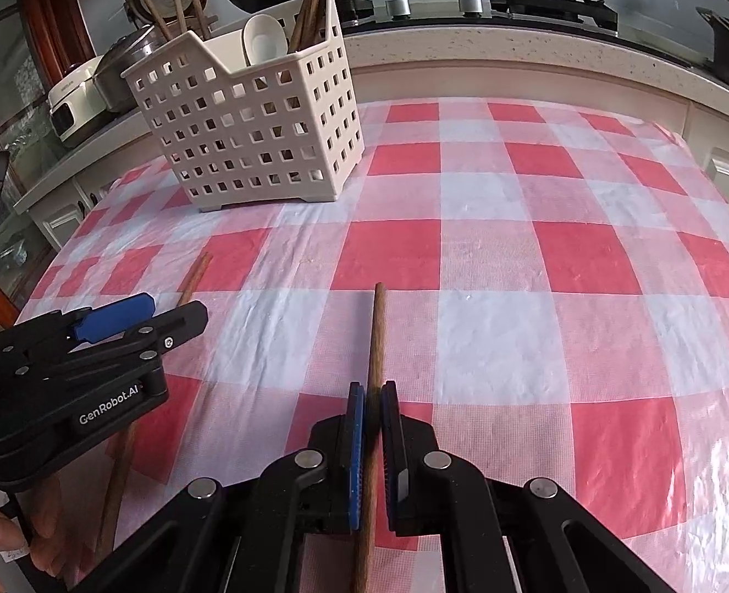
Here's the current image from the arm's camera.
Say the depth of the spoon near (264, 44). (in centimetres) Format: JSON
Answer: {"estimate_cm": 19.9}
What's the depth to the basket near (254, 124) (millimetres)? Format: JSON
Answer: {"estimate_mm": 193}
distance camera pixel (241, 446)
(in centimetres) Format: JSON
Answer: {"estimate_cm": 12.8}
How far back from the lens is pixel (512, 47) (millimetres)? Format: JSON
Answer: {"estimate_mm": 271}
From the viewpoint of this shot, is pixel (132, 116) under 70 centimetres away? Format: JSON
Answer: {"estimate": true}
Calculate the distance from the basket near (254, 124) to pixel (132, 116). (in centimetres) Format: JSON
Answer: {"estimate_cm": 39.6}
